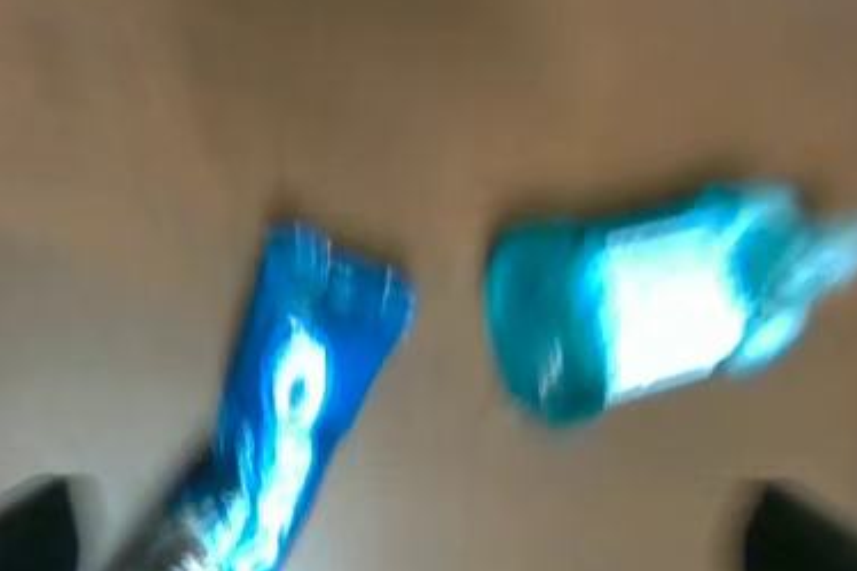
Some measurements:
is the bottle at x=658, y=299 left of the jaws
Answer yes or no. no
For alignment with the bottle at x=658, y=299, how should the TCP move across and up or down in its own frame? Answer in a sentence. It's 104 mm to the right and 78 mm down in the gripper's frame.
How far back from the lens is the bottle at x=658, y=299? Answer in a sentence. That's 305 mm.
